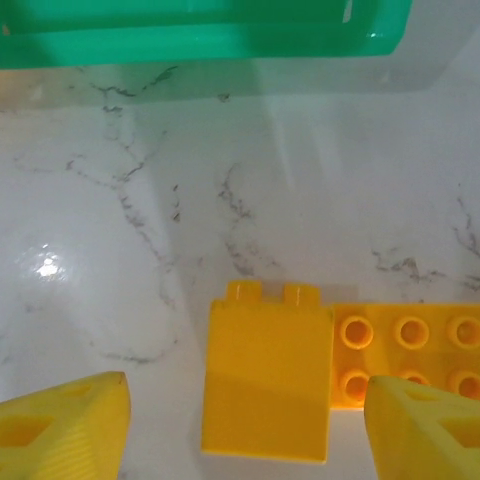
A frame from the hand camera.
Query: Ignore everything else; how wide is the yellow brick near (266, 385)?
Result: roughly 1.2 in
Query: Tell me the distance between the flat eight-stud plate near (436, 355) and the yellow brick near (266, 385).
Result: roughly 2.1 in
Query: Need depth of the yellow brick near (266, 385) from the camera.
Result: roughly 3.9 in
